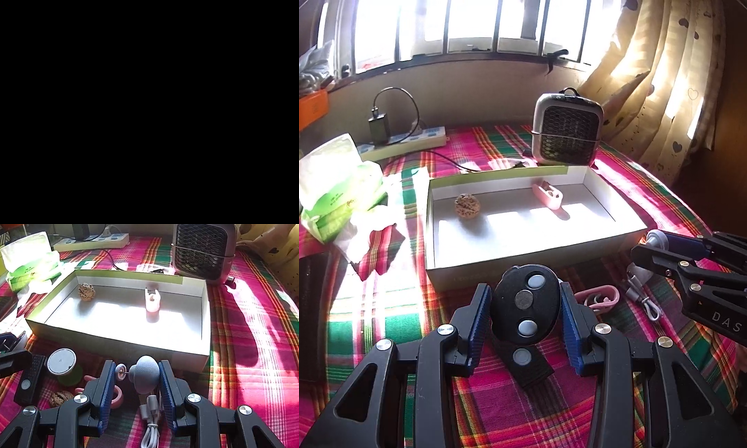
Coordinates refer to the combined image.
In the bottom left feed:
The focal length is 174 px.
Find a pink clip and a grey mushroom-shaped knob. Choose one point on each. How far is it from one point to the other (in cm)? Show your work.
Pink clip: at (152, 302), depth ≈ 24.8 cm
Grey mushroom-shaped knob: at (146, 375), depth ≈ 10.4 cm
Offset in the image plane ≈ 6.4 cm
Depth offset = 24.8 − 10.4 = 14.4 cm
Straight-line distance = √(offset in the image plane² + depth offset²) = √(6.4² + 14.4²) = 15.8 cm
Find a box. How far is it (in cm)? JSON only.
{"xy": [114, 340], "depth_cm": 17.8}
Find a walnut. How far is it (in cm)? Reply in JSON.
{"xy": [86, 292], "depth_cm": 27.2}
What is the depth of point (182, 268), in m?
0.31
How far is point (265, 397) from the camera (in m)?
0.14
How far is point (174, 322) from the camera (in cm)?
23.8
